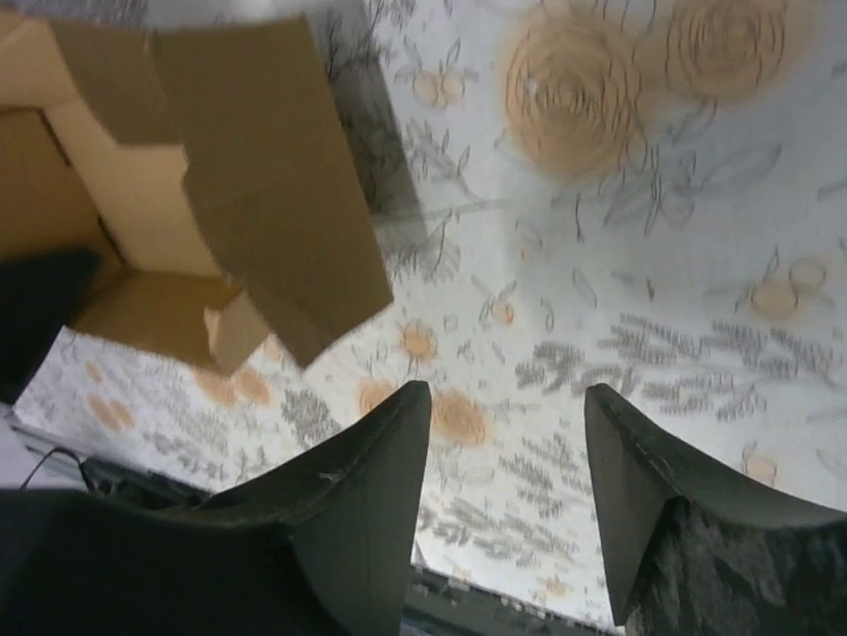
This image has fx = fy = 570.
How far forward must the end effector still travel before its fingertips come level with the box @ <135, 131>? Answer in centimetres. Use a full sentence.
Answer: The fingertips would come level with the box @ <135, 131> after a forward move of 6.2 cm.
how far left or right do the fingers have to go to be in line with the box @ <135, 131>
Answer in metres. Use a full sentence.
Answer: Taken left-right from the claw, the box @ <135, 131> is located 0.104 m left.
